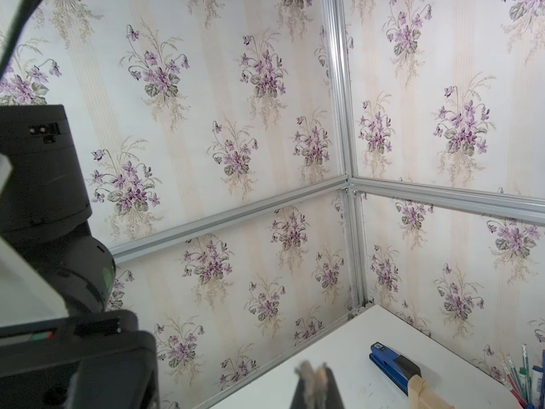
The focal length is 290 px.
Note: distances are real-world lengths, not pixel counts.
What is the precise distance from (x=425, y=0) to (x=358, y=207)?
19.32 inches

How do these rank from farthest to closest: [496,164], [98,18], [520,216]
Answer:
[98,18] → [496,164] → [520,216]

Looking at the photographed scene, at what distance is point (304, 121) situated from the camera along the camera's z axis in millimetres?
778

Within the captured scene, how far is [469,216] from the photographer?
0.566m

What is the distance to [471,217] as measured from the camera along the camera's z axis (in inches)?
22.11

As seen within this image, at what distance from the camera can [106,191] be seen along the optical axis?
622mm

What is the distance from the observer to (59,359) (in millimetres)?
101

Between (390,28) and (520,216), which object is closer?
(520,216)

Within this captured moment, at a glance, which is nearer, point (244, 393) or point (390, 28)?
point (390, 28)

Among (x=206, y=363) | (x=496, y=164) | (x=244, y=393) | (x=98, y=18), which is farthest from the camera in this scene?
(x=206, y=363)

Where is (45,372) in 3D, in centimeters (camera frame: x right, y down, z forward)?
(-6.8, 4.8, 9.8)

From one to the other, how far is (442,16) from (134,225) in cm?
72.2

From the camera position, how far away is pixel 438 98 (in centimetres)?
57.1

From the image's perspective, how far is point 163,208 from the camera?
0.669 meters

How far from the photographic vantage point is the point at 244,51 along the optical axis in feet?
2.262

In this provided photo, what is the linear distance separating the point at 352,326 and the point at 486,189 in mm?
494

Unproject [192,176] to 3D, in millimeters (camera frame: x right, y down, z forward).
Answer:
(-173, -57, 685)

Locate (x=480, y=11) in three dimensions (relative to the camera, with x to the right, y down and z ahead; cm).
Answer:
(36.1, -31.2, 47.3)

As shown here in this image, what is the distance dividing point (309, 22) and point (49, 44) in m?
0.529

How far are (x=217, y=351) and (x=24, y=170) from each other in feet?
2.347

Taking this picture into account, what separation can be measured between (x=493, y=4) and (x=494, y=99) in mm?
142

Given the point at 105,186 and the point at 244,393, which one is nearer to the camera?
the point at 105,186

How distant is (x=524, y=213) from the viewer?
17.40 inches
